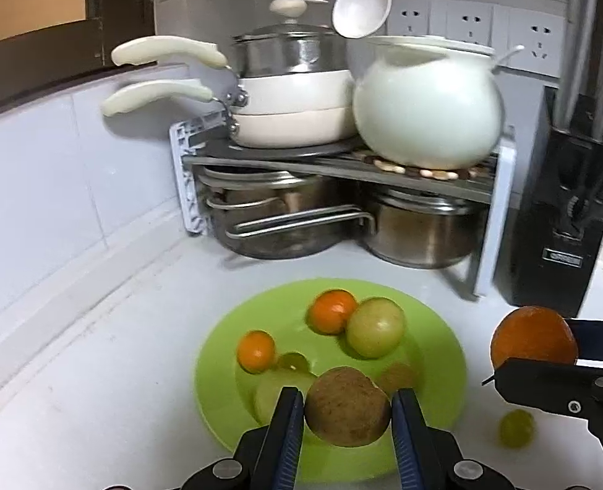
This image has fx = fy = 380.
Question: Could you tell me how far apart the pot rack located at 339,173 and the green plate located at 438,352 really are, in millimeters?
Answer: Roughly 196 mm.

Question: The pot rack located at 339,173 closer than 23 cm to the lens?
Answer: no

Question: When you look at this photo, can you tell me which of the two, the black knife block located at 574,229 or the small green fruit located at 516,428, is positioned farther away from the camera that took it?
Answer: The black knife block, it's more distant.

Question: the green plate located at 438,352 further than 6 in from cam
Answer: yes

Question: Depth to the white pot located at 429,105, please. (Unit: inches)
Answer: Maybe 12.1 in.

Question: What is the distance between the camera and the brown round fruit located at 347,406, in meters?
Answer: 0.108 m, roughly.

